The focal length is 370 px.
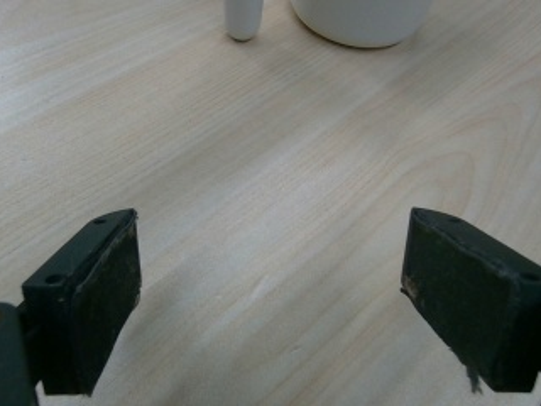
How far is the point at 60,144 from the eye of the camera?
13.5 centimetres

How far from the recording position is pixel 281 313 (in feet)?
0.378

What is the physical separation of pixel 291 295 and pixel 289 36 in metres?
0.131

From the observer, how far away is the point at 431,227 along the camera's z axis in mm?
79

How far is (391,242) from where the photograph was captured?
0.133m

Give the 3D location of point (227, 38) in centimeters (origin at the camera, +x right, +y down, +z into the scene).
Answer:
(-2.2, -8.1, 17.9)

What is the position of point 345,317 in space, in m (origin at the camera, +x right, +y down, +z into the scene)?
(0.023, 0.036, 0.117)

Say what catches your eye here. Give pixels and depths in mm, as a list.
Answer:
- white stub [242, 17]: 169 mm

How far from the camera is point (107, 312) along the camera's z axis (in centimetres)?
7.1

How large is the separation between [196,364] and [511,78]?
0.641ft

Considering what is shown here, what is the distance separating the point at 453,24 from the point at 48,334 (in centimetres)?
23.5

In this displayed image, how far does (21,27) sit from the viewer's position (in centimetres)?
16.5

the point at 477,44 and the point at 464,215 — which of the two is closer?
the point at 464,215

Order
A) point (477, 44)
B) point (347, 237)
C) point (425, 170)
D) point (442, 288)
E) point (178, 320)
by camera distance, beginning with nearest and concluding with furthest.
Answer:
point (442, 288), point (178, 320), point (347, 237), point (425, 170), point (477, 44)

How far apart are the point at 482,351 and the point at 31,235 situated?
12.8cm

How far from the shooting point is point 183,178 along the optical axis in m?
0.135

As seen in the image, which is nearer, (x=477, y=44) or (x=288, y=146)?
(x=288, y=146)

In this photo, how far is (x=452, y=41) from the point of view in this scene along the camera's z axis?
19.8 cm
